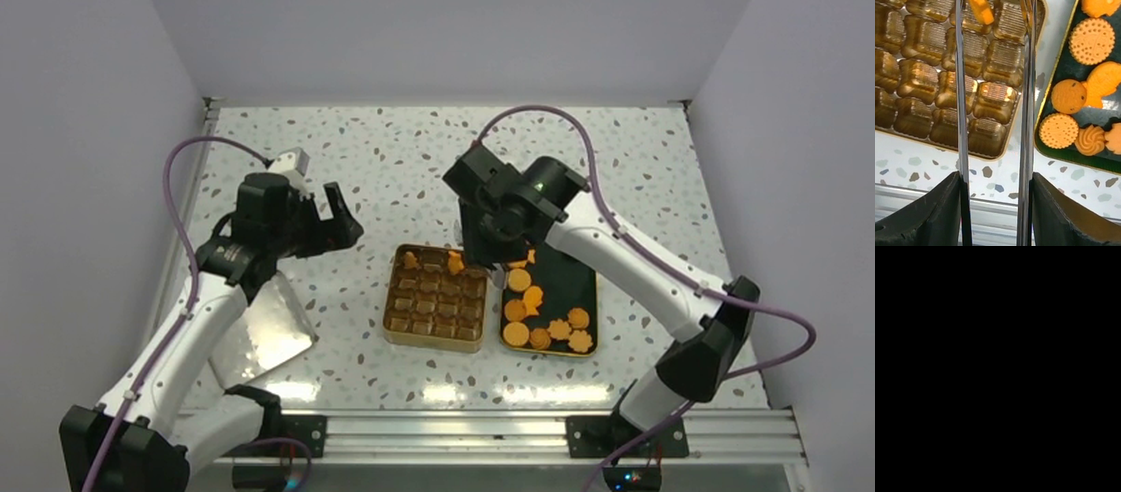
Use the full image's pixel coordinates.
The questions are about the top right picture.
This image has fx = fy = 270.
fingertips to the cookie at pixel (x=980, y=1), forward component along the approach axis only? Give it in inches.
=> 6.5
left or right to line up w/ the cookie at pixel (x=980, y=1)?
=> left
